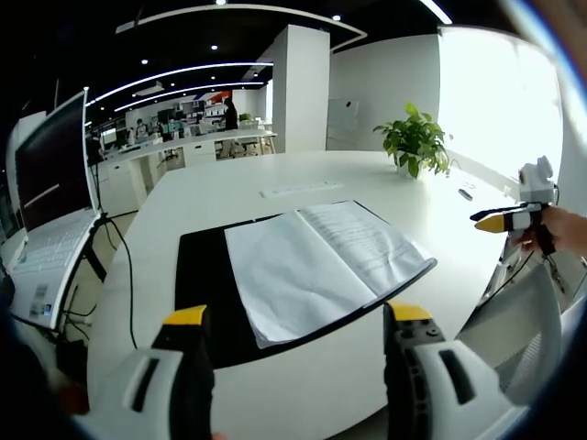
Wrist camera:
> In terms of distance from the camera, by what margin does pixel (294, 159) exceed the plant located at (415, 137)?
approximately 31.1 cm
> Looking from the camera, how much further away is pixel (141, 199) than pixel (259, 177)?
approximately 128.1 cm
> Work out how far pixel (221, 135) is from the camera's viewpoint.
approximately 243.8 cm
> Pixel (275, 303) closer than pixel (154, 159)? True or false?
true
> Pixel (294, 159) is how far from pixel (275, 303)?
approximately 87.2 cm
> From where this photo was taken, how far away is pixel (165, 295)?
approximately 25.6 cm
